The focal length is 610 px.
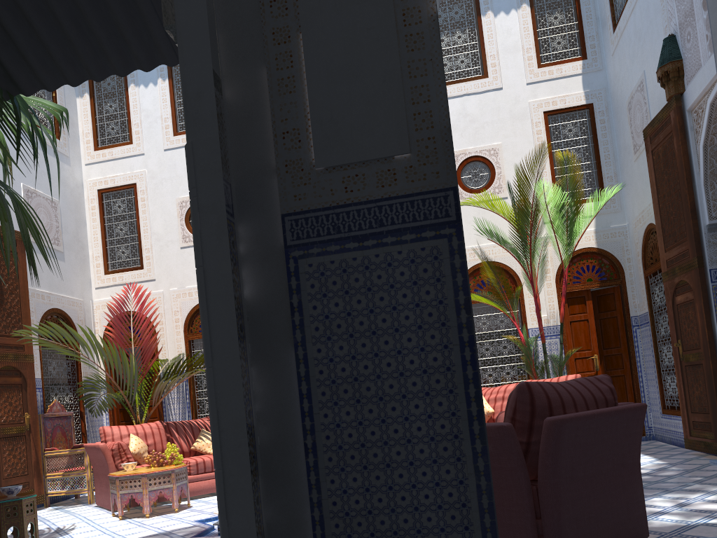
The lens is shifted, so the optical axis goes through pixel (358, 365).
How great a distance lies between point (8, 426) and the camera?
17.2 ft

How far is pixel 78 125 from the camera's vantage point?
6942 millimetres

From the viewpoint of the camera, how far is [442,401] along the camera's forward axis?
1572 mm

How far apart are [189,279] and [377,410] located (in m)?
5.50

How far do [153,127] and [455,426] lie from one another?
645 centimetres

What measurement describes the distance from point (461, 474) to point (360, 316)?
19.0 inches

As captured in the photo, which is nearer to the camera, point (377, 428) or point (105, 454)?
point (377, 428)

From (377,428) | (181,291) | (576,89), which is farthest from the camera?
(181,291)

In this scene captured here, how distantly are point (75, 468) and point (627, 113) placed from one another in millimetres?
5916

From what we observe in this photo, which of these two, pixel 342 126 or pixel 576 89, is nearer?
pixel 342 126

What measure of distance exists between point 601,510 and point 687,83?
11.1ft

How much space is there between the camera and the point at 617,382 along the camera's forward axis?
19.6 ft

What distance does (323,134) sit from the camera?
1.65 m

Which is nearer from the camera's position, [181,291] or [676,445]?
[676,445]

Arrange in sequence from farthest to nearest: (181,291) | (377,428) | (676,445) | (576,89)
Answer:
(181,291) → (576,89) → (676,445) → (377,428)

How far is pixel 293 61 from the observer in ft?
5.49

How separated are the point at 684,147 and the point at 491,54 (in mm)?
2745

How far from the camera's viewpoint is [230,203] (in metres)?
1.67

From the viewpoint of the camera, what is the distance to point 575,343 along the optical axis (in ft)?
19.6

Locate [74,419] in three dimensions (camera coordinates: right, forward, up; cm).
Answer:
(-292, 631, -56)

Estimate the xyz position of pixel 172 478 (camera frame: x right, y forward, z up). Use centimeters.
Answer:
(-136, 448, -82)

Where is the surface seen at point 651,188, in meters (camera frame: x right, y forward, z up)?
(2.26, 4.74, 1.37)

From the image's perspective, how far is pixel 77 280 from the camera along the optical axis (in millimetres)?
6598
